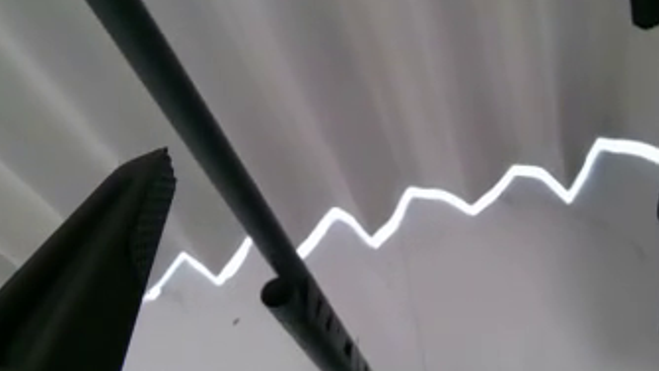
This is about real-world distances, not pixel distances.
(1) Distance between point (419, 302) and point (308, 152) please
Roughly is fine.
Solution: Around 35 cm, point to point.
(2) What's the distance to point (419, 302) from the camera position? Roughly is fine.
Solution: The depth is 121 cm.
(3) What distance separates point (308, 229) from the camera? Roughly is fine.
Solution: About 133 cm.
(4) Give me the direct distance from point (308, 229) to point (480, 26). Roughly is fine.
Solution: About 55 cm, straight-line.
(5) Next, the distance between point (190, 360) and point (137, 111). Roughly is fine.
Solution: About 51 cm.
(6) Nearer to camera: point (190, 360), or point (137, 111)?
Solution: Point (137, 111), by the look of it.
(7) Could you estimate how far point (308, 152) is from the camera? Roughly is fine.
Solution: I'd say 119 cm.
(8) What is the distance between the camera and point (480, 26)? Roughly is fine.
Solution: The depth is 102 cm.
